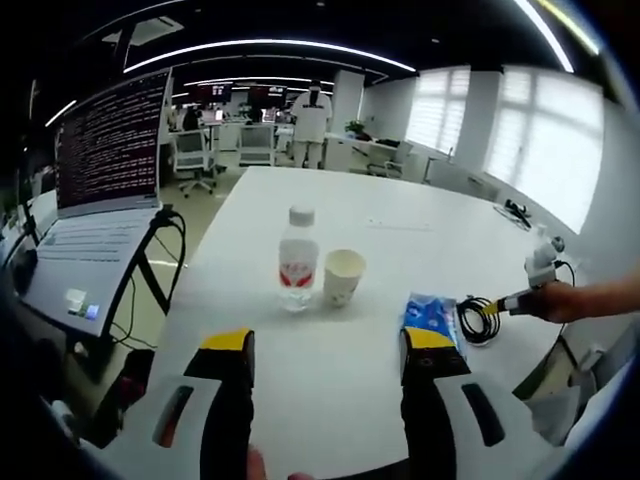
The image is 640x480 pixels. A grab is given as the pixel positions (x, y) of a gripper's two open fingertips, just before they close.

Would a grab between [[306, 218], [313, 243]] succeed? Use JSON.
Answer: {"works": true}

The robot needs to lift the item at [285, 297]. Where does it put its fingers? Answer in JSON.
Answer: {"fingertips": [[275, 227], [324, 235]]}

